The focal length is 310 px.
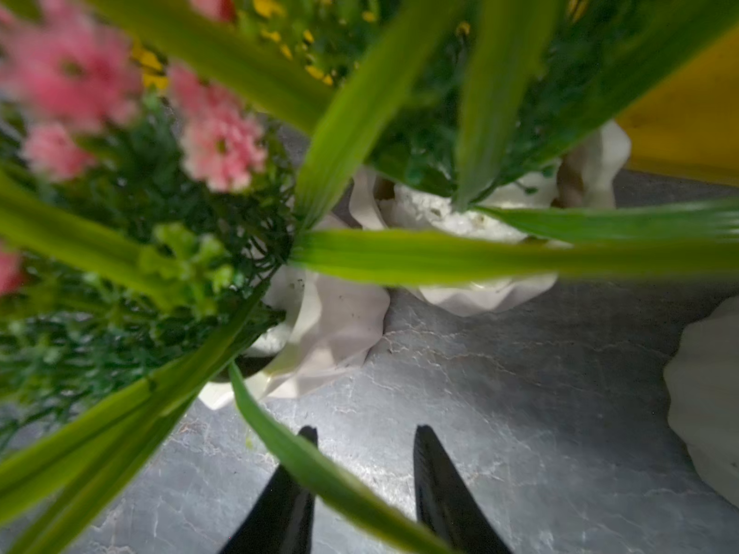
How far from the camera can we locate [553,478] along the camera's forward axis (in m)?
0.15

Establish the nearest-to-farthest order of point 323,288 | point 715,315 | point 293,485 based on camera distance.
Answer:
point 293,485
point 323,288
point 715,315

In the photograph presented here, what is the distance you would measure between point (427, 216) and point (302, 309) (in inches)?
2.09

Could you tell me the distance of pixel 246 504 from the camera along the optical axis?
0.621ft

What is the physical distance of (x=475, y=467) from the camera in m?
0.16

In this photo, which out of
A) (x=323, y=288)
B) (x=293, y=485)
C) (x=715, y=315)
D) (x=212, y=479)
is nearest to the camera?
(x=293, y=485)

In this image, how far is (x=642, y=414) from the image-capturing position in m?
0.14

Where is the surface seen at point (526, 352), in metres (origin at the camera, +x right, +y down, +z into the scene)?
(0.077, 0.035, 0.156)

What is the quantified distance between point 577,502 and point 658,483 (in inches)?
1.29

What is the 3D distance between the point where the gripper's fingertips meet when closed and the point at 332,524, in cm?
11.0

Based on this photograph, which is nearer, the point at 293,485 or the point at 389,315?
the point at 293,485

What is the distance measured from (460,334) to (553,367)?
0.04 metres

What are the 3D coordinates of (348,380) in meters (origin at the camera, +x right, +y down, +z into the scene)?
(-0.012, 0.056, 0.181)

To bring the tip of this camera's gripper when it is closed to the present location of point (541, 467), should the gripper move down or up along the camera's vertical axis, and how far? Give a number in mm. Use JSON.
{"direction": "down", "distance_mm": 34}

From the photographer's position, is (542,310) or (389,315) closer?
(542,310)

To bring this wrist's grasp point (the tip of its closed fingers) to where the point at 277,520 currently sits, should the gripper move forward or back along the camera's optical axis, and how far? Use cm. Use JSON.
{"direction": "back", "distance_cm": 3.4}

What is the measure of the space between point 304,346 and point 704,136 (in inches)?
7.46

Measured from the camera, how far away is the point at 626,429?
0.14m

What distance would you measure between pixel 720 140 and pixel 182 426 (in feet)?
1.07

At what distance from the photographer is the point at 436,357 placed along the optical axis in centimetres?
16.8

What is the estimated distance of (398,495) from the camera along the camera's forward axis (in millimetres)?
165

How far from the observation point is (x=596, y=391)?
14.6 cm

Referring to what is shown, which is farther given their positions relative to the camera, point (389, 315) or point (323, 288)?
point (389, 315)

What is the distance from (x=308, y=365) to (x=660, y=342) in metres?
0.15

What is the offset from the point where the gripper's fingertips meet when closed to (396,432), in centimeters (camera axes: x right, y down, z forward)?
(1.6, 2.9, 7.3)

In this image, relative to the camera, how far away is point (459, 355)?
165mm

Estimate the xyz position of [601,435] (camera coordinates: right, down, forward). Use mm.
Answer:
(104, 66, 143)
